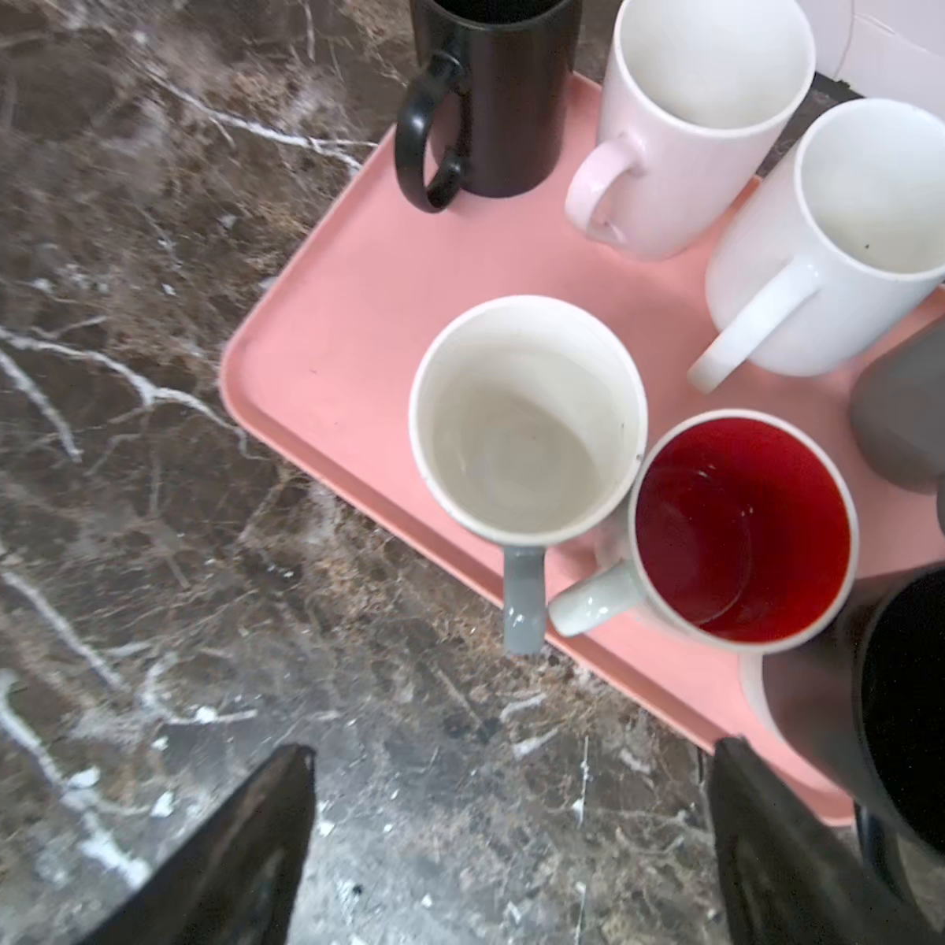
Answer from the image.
Is the red mug seen at 728,539 lost if only the left half of the frame is kept?
Options: no | yes
yes
To back off from the handle seen at 791,287, should the gripper head left or right in the camera's view?
Options: left | right
left
